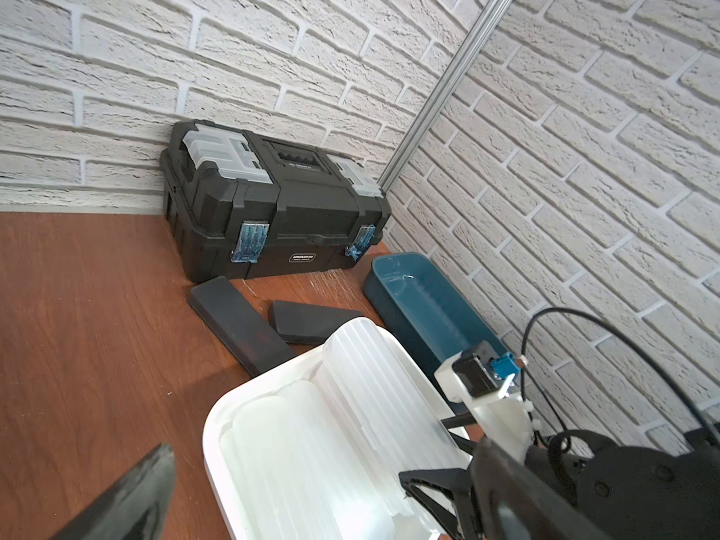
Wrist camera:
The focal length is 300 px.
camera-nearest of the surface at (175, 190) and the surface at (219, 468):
the surface at (219, 468)
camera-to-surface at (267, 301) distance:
53.3 cm
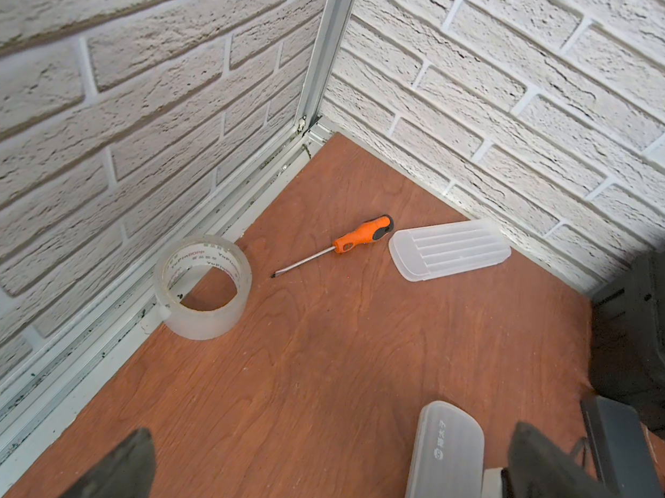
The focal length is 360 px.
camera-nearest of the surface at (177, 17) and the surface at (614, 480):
the surface at (177, 17)
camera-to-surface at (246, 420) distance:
36.4 cm
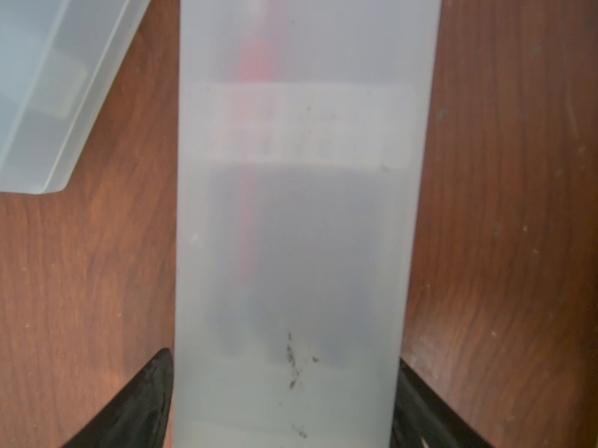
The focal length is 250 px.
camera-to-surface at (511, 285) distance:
9.7 cm
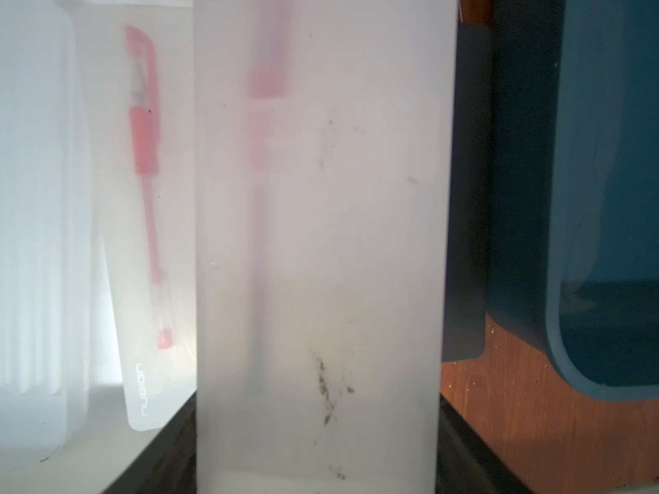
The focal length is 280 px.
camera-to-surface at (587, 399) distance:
25.8 cm
